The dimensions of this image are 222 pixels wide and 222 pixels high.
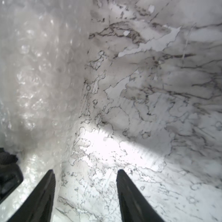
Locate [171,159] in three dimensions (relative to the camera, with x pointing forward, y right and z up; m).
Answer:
(0.129, 0.053, -0.042)

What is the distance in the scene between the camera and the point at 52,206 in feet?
0.283

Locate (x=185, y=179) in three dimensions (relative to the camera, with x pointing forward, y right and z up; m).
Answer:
(0.130, 0.064, -0.057)

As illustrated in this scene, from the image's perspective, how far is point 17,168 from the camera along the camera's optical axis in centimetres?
9.4

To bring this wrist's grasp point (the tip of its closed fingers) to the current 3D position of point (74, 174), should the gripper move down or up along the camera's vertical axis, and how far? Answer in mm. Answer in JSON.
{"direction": "down", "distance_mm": 28}

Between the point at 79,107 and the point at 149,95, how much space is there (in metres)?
0.072

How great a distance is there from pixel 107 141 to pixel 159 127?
0.053 metres

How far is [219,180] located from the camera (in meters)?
0.124

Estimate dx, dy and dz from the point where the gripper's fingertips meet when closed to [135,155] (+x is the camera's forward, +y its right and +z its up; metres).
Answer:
(0.041, 0.042, 0.007)

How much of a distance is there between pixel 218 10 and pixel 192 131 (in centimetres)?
8.5

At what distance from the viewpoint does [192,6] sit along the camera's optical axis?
4.19 inches

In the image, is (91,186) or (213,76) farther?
(91,186)

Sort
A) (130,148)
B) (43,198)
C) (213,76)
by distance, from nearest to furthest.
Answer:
(43,198) → (213,76) → (130,148)

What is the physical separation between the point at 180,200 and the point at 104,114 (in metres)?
0.104

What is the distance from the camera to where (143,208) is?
0.218ft

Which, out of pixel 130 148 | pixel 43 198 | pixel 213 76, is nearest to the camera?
pixel 43 198

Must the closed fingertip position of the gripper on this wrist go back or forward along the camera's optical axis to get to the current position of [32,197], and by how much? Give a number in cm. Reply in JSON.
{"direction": "back", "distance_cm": 3.3}

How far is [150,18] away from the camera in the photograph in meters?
0.112

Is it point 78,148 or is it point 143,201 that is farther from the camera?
point 78,148

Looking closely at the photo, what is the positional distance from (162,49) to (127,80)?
0.117 ft

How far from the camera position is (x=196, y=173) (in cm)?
12.7

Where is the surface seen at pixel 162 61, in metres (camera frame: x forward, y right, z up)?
(0.116, 0.042, 0.040)

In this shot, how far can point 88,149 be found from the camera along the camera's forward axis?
0.146 m

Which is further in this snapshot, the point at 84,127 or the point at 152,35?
the point at 84,127

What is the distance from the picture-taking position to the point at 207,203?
0.130 metres

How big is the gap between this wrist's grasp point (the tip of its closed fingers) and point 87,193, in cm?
8.0

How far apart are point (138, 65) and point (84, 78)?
5.5cm
